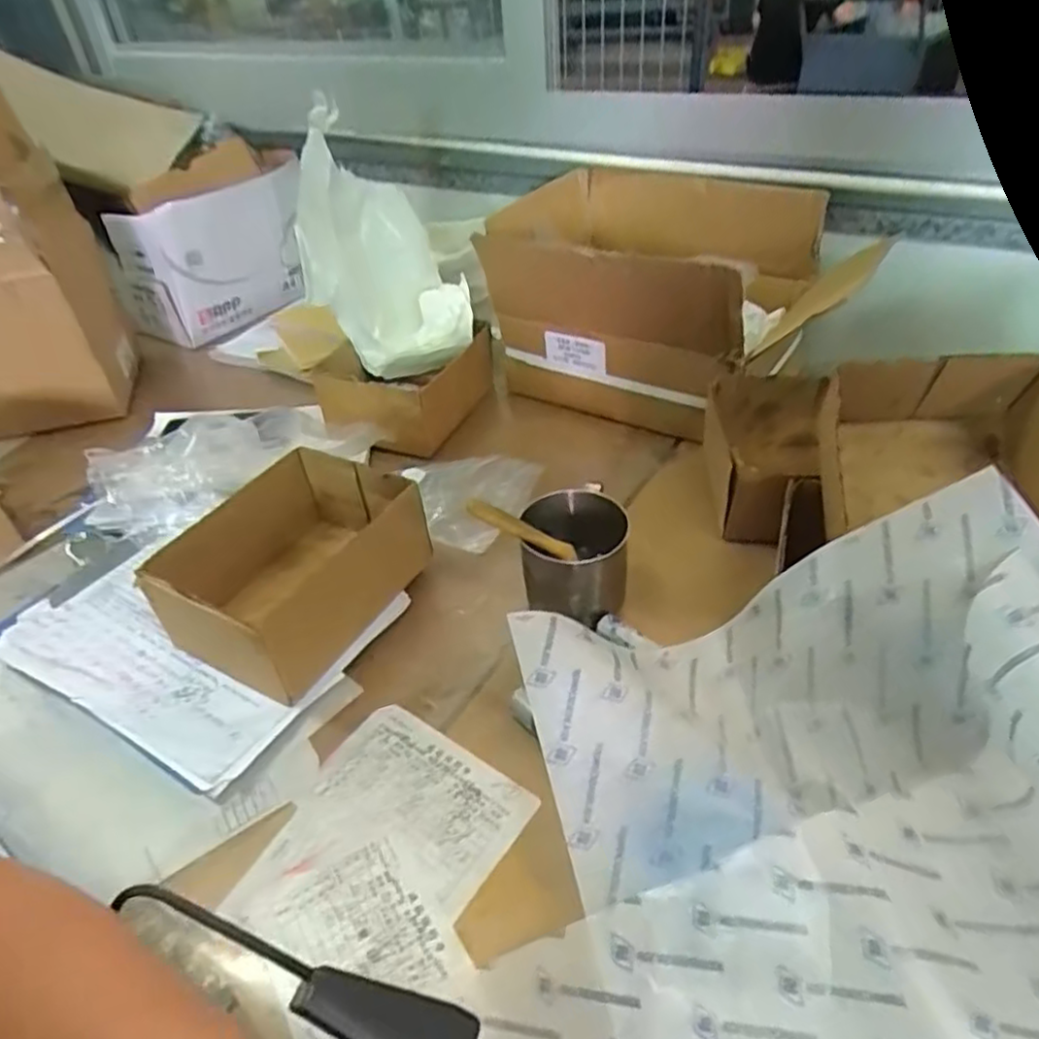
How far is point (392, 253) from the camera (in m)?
0.756
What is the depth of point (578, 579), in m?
0.550
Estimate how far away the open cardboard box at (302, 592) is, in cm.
60.9
